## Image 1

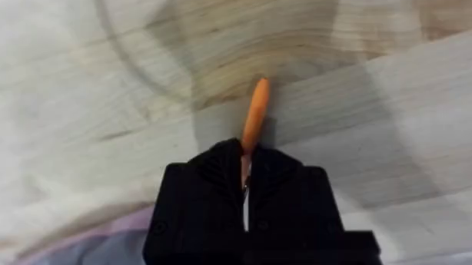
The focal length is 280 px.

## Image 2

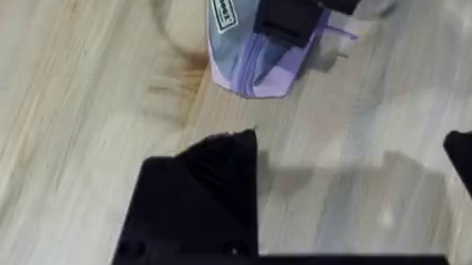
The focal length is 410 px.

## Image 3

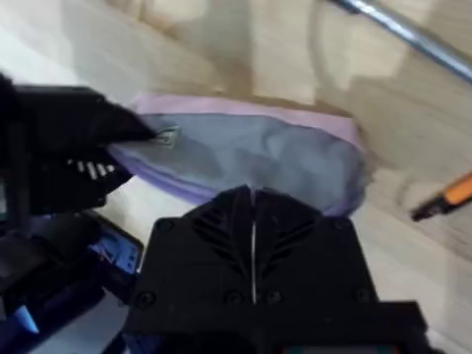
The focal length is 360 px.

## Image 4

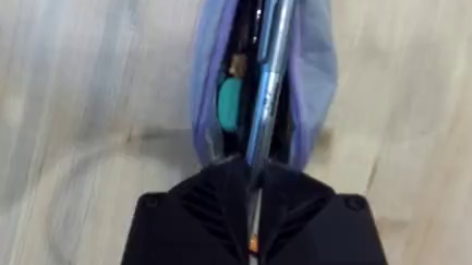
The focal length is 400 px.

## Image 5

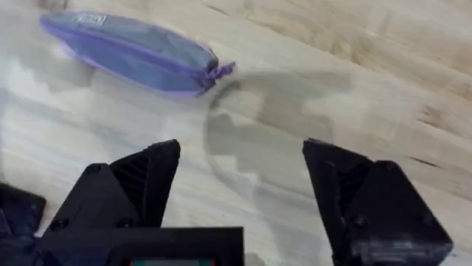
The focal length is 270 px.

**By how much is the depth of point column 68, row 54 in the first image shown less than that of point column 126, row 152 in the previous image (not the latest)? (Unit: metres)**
0.154 m.

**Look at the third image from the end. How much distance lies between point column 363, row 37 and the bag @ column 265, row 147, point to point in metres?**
0.101 m.

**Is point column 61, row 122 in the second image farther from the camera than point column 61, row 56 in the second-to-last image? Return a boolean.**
True

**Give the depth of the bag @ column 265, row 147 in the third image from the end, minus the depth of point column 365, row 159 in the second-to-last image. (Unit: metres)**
-0.093 m.

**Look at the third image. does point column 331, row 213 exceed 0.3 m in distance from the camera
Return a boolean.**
False

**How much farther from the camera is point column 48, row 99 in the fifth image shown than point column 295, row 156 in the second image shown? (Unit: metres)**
0.059 m.

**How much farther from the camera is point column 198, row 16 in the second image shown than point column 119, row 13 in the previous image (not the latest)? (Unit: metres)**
0.062 m.

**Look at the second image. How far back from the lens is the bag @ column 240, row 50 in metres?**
0.314 m.

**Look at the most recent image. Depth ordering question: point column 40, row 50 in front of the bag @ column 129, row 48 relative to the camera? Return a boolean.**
False

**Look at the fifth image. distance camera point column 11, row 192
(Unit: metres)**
0.432 m.

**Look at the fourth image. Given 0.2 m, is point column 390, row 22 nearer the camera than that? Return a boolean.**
False

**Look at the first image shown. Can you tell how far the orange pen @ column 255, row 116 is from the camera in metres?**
0.193 m.

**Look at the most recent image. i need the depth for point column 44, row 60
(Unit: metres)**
0.410 m.

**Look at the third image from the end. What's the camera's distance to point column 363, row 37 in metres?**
0.243 m.

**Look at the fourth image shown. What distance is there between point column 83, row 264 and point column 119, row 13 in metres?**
0.210 m.

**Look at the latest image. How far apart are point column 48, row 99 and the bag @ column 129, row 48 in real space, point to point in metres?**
0.198 m.

